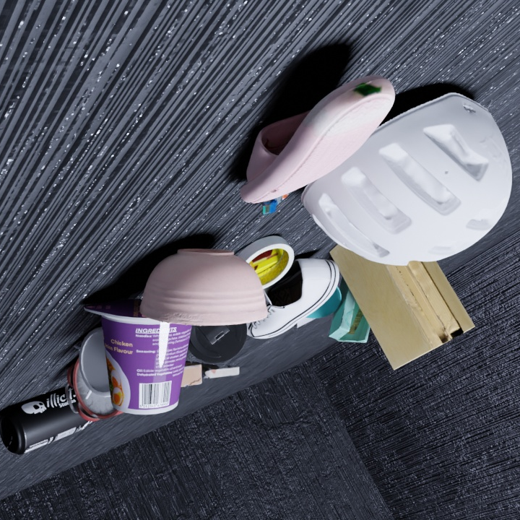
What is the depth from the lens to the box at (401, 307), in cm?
117.7
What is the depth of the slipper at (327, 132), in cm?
59.6
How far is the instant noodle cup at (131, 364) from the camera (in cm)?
81.7
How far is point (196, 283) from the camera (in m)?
0.742
